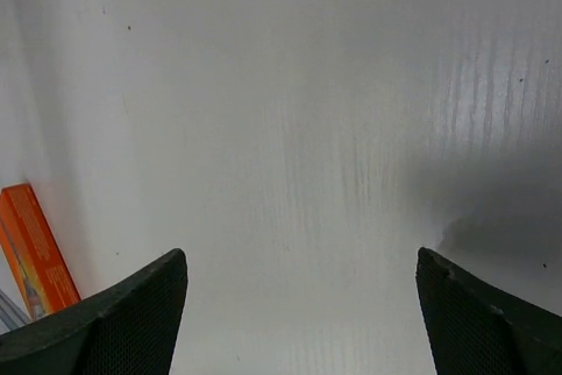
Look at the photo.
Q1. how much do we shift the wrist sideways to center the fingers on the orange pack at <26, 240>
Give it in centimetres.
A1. 26.3 centimetres to the left

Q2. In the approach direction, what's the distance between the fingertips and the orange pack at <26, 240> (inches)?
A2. 6.7 inches

